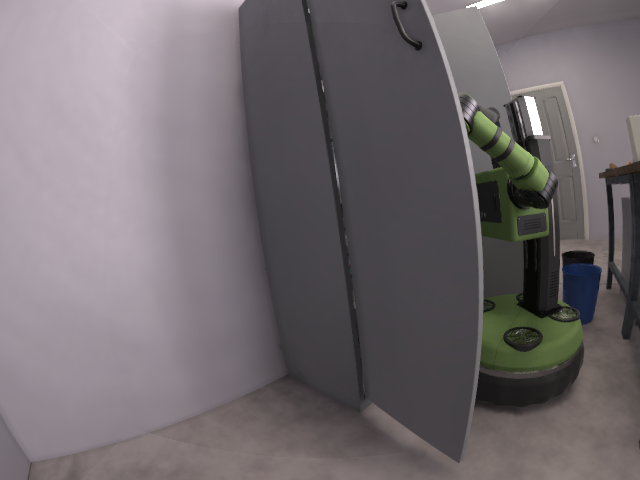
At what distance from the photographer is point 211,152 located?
38.26 inches

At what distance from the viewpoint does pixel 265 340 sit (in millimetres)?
1107

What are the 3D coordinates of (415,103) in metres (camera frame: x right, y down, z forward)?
(0.183, -0.262, 0.467)

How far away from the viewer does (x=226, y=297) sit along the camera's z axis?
1004 millimetres

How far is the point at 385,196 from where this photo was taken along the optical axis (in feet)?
1.988

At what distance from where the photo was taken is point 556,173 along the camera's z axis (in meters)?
2.566

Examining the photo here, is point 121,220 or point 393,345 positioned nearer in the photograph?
point 393,345

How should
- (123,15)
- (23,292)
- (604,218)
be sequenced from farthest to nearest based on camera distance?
(604,218) → (123,15) → (23,292)

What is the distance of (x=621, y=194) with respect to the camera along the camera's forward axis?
189.7 centimetres

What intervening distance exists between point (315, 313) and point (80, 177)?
928mm

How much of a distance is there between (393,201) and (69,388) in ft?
3.830

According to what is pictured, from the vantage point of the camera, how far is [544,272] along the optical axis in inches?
29.30

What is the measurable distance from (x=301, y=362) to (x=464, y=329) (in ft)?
2.512

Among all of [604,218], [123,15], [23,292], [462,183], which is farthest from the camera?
[604,218]

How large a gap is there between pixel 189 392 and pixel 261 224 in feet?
2.396

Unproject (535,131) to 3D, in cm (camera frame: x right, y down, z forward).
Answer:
(73.9, -37.2, 70.0)

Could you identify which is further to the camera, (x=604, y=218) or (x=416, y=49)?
(x=604, y=218)

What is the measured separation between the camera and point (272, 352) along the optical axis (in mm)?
1126

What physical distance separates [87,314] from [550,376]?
1469 millimetres

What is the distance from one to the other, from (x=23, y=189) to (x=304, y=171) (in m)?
0.956

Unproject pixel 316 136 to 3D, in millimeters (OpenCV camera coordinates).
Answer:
(-10, -301, 771)

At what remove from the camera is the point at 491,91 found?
1.088m
